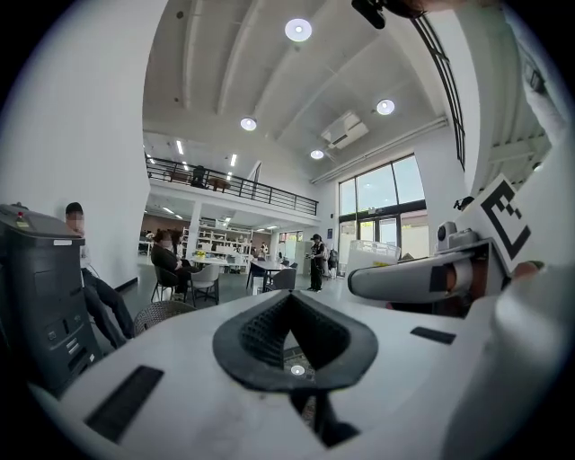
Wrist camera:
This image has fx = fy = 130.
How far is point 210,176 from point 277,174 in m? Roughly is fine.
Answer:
~2.7 m
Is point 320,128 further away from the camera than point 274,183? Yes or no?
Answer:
no
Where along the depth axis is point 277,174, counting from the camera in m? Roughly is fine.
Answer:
Roughly 5.6 m from the viewpoint.
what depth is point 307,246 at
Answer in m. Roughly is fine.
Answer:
Looks like 5.9 m.
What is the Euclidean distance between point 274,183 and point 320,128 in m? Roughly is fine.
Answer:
Somewhere around 2.8 m.
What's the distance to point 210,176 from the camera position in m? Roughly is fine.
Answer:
About 4.3 m from the camera.
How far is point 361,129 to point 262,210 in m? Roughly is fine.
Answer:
I'd say 4.5 m.
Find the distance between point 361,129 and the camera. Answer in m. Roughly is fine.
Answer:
Its depth is about 3.7 m.
